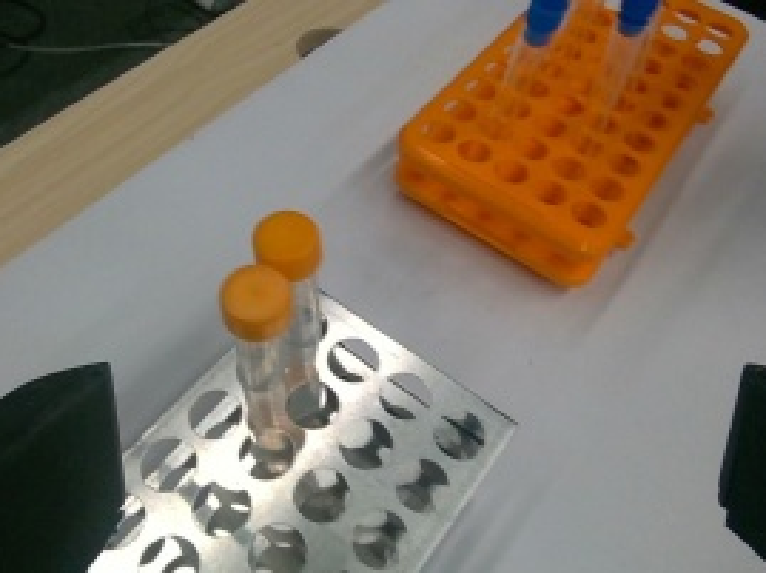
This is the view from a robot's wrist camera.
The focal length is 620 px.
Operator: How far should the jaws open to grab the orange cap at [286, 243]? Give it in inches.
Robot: Around 0.8 inches.
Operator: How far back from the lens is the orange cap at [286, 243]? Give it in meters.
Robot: Around 0.187 meters.
